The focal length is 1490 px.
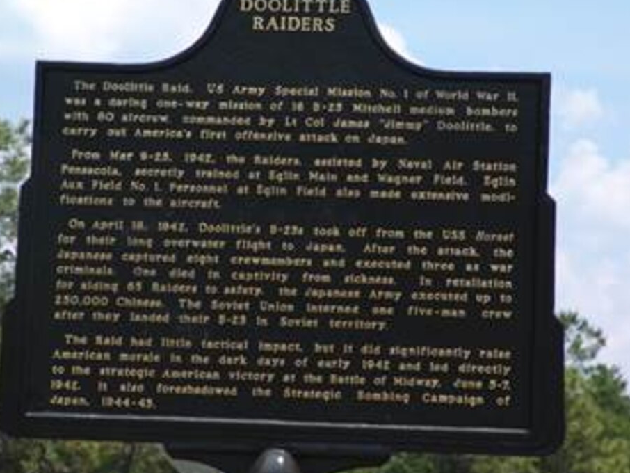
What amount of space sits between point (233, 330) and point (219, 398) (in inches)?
13.8

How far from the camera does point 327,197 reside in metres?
7.68

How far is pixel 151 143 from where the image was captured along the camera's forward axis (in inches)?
307

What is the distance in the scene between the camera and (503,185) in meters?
7.68

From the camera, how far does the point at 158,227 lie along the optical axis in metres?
7.72

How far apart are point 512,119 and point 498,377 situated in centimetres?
135

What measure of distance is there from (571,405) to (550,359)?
38.0m

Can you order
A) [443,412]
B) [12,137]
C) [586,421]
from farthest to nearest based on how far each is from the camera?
1. [586,421]
2. [12,137]
3. [443,412]

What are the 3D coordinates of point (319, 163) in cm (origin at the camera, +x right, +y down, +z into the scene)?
(2, -38, 773)

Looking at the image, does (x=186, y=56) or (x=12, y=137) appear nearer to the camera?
(x=186, y=56)

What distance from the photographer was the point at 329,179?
7.71 meters

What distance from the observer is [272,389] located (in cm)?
756

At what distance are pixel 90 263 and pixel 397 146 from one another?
1.71 meters

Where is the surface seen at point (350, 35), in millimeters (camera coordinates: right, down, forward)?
(191, -1076, 7934)

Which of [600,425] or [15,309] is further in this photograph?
[600,425]

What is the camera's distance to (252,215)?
7708 millimetres

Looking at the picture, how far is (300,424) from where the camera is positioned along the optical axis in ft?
24.7

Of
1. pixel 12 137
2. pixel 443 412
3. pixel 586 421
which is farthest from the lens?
pixel 586 421

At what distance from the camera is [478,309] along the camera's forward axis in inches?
298

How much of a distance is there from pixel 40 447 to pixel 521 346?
26.0 m

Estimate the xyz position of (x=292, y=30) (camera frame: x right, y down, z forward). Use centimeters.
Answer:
(-12, -110, 795)

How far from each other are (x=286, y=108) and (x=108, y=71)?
98 cm

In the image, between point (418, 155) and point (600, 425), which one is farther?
point (600, 425)
